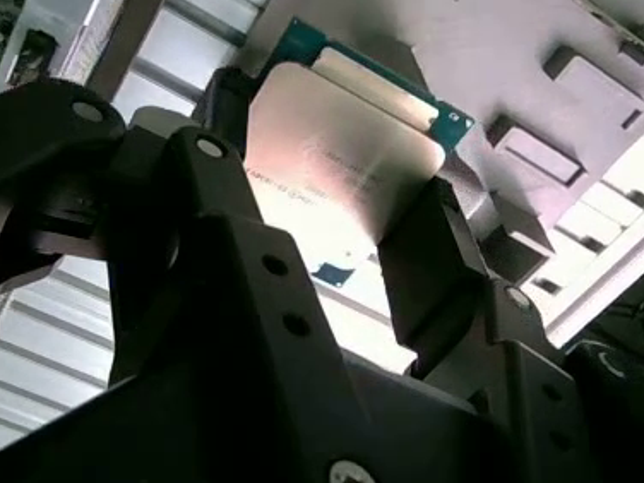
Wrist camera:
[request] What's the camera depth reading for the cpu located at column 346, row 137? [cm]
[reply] 14.6 cm
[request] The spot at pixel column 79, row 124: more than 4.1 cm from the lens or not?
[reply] yes
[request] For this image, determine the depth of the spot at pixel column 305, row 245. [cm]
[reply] 15.5 cm
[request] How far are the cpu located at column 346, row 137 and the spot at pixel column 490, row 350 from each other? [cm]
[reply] 5.8 cm
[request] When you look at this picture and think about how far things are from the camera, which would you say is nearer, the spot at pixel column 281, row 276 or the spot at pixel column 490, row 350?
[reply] the spot at pixel column 281, row 276
